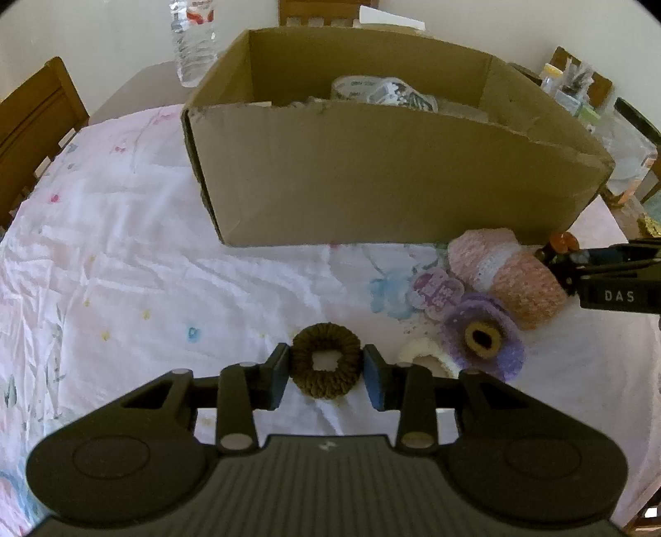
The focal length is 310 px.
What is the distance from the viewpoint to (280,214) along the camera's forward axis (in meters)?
0.18

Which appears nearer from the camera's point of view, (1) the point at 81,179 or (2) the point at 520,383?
(2) the point at 520,383

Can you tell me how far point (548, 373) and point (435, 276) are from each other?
0.360ft

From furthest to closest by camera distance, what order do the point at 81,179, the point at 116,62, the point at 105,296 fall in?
the point at 116,62
the point at 81,179
the point at 105,296

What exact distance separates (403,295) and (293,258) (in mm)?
76

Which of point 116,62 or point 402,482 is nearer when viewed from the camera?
point 402,482

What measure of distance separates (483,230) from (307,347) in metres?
0.14

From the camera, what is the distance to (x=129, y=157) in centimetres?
26.0

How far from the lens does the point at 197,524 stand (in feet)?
0.11

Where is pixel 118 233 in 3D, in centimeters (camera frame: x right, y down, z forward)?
(-16.9, -3.6, 20.7)

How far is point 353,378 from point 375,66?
31.4 cm

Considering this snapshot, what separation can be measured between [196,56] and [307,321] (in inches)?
16.77

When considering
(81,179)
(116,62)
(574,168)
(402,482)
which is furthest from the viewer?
(116,62)

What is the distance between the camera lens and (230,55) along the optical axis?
7.13 inches

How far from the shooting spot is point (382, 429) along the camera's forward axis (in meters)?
0.15

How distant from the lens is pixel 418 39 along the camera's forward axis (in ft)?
0.81

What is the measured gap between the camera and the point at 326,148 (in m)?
0.14

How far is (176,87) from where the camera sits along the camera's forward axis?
383 mm

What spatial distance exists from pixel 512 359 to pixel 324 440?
122 millimetres

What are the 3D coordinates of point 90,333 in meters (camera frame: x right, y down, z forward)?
(-0.160, 0.038, 0.161)

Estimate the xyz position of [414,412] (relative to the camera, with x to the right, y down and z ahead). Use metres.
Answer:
(0.023, 0.036, 0.074)

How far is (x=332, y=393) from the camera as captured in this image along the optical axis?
145 millimetres

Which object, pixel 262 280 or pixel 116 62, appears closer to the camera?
pixel 262 280
